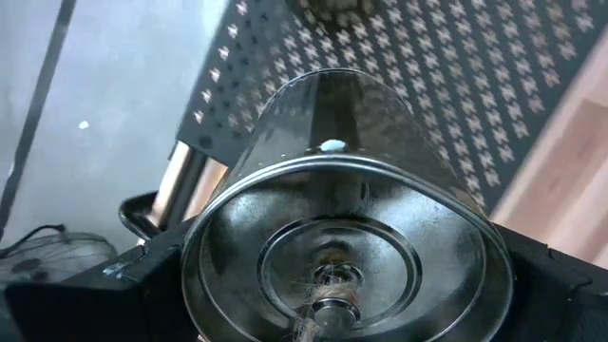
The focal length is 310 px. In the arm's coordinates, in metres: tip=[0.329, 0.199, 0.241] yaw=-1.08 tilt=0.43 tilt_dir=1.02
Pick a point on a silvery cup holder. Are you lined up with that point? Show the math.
Silvery cup holder: pixel (343, 237)
Going straight down, the gripper lands at: (334, 228)
Gap right in the picture ≈ 0.006 m
Gap up in the picture ≈ 0.001 m
Picture right, in the arm's axes = (cos(yaw), sin(yaw)) = (cos(-1.08), sin(-1.08)) = (0.471, -0.882)
Picture up, in the arm's axes = (-sin(yaw), cos(yaw)) = (0.882, 0.471)
Move = gap right × picture right + gap up × picture up = 0.006 × (0.471, -0.882) + 0.001 × (0.882, 0.471) = (0.004, -0.005) m
Goal = tip + move = (0.329, 0.199) + (0.004, -0.005) = (0.333, 0.194) m
Length of the move = √(0.004² + (-0.005)²) = 0.006 m
Lined up (within 0.02 m)? 0.006 < 0.02, so yes
